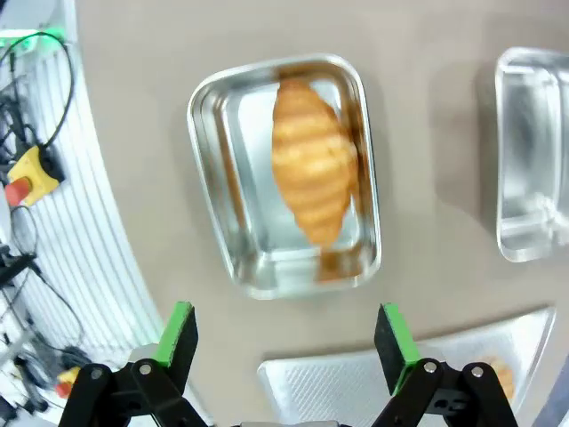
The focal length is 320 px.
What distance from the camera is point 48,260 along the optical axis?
0.53 meters

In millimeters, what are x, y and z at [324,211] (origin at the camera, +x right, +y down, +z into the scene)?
(31, -7, 258)

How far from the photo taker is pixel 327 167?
23.7 centimetres

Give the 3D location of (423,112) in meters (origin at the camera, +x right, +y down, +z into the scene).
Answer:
(0.123, -0.095, 0.257)

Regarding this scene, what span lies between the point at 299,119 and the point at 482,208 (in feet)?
0.67

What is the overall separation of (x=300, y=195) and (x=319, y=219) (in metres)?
0.03

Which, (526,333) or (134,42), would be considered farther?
(526,333)

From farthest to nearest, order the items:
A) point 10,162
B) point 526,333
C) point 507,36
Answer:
point 10,162
point 526,333
point 507,36

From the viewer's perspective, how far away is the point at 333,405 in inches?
15.67

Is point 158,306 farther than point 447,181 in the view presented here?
Yes

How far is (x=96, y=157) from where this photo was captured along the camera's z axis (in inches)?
17.55

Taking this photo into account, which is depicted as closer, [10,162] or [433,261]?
[433,261]

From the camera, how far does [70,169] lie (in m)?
0.46

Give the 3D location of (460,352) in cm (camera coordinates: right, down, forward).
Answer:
(22.6, 17.2, 34.8)

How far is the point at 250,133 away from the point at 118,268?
39.2cm

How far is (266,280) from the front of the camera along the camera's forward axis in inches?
11.08

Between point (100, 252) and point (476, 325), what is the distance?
59.6 centimetres

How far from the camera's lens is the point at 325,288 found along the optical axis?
0.27 m

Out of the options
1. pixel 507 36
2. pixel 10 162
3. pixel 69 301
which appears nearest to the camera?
pixel 507 36

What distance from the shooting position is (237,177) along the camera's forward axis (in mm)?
290

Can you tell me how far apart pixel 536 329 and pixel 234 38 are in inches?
19.98

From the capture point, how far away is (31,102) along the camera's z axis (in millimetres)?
412

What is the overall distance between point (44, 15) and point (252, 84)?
1.424 ft
